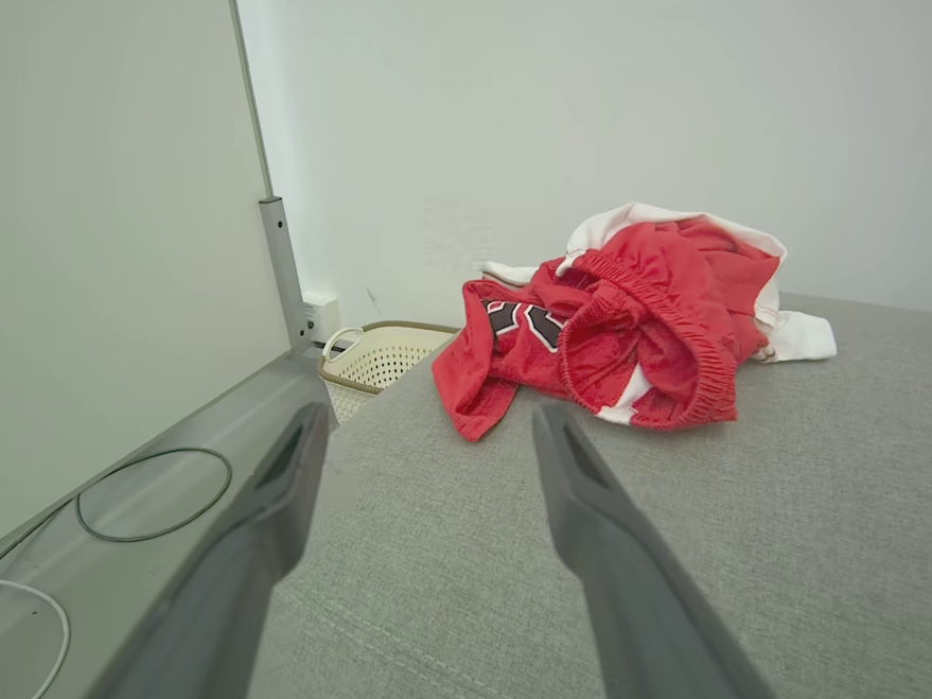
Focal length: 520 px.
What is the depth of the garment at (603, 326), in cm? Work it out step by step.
Physical size ~ 19.1 cm
Edge pixels: (459, 335), (755, 318)
Apparent size = sqrt((755 - 459)**2 + (335 - 318)**2) = 296 px
Depth = focal length * physical size / apparent size = 520 * 19.1 / 296 = 33.6 cm
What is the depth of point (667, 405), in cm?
28.3
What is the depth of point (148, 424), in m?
0.799
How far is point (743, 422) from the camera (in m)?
0.288
